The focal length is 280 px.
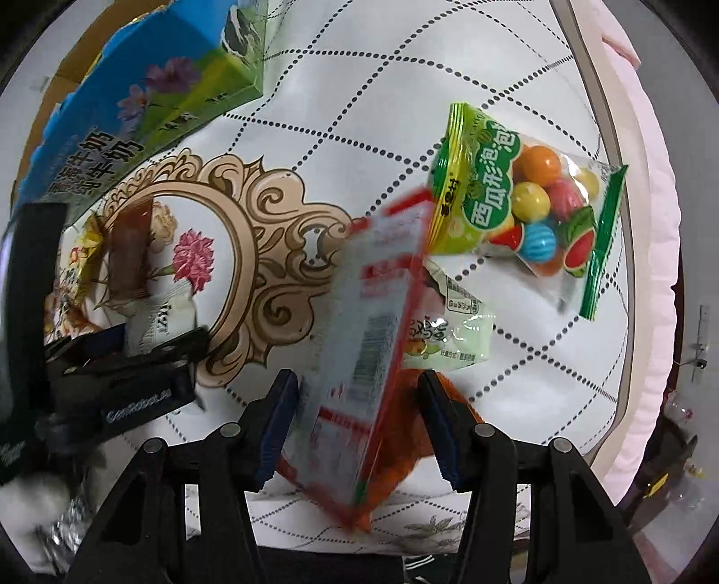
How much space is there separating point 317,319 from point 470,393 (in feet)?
0.304

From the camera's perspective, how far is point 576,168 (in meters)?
0.080

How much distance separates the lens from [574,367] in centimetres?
11.7

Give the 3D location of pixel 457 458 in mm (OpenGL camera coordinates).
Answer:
(28, -44, -65)

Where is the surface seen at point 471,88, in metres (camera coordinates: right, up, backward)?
(0.056, 0.105, -0.098)

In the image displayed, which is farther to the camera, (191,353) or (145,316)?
(145,316)

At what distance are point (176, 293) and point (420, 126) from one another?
190 millimetres

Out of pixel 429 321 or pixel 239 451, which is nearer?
pixel 239 451

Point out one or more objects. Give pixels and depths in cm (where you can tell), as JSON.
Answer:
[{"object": "red-edged packet", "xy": [364, 355]}, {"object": "candy bag", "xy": [525, 206], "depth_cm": 8.9}]

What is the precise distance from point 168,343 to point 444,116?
19.7cm

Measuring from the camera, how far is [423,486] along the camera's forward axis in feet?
0.441

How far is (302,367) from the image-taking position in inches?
6.07

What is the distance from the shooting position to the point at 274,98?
0.142 metres

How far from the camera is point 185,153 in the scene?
0.563 ft

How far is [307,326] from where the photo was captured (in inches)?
6.20

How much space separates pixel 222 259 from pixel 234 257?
1.0 centimetres

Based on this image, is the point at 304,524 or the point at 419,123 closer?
the point at 419,123

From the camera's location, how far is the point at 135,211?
0.590 feet
